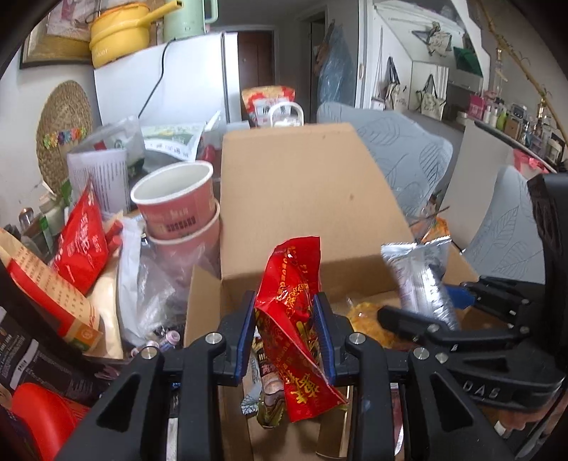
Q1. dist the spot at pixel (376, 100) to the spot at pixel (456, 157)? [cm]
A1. 80.9 cm

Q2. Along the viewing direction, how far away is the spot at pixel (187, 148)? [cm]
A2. 38.3 cm

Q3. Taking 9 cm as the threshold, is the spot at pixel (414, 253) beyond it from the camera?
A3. Yes

